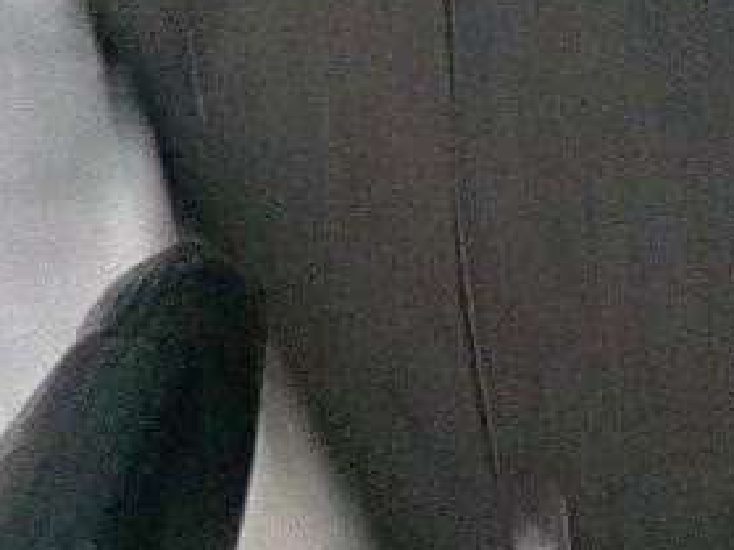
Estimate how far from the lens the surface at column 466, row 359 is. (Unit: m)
approximately 0.230 m
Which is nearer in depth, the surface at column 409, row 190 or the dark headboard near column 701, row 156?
the dark headboard near column 701, row 156
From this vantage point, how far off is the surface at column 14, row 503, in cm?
approximately 6.3 cm
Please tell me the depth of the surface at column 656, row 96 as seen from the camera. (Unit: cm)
approximately 18.2 cm
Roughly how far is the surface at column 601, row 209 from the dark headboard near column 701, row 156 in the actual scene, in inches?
approximately 1.0 in
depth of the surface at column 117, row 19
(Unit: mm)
approximately 411 mm
